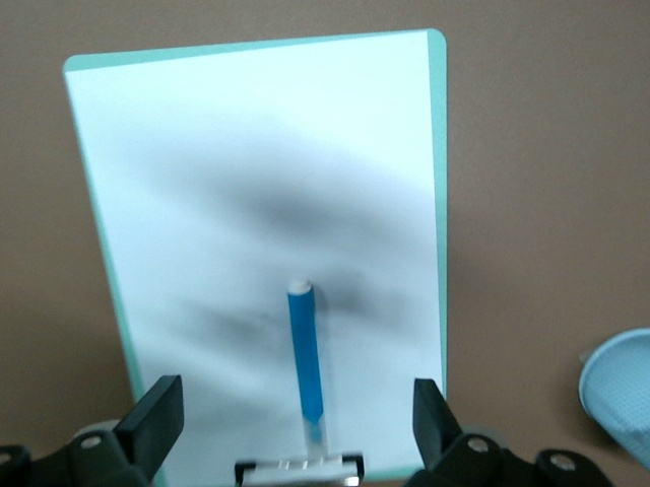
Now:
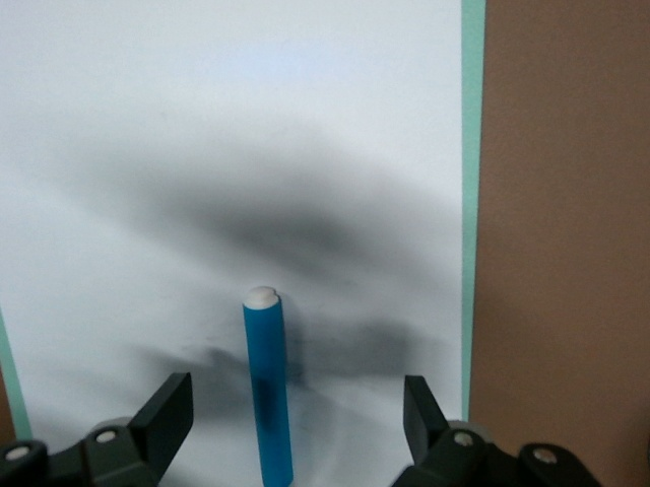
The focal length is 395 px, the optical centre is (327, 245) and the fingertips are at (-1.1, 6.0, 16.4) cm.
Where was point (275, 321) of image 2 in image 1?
[309, 302]
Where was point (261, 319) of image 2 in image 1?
[299, 301]
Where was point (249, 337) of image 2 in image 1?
[291, 314]
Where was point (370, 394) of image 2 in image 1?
[375, 338]
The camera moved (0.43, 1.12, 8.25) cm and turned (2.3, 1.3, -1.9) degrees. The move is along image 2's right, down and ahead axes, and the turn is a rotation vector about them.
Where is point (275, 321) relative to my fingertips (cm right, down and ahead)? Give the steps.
Same point in image 1: (309, 302)
Lens distortion: small
Corrected for the turn = (309, 302) rotated by (-2.3, -1.3, 1.9) degrees = (298, 318)
Shift in x = 298 - 275 = 23 px
Pixels from centre = 298 - 327 = -29 px
Depth = (focal length * move right - pixels from centre * move ahead) / shift = (395 * 0.43 - (-29) * 8.25) / 23 = (169.85 - (-239.25)) / 23 = 409.1 / 23 = 17.8 cm
Right of the camera = (x - centre x) * depth / focal length = (275 - 327) * 17.8 / 395 = -2.3 cm
Down from the camera = (y - centre y) * depth / focal length = (321 - 245) * 17.8 / 395 = 3.4 cm
From the fingertips = (right, down, depth) - fingertips = (-2.3, 3.4, 17.8) - (-1.1, 6.0, 16.4) = (-1.2, -2.6, 1.4) cm
Between the fingers? no
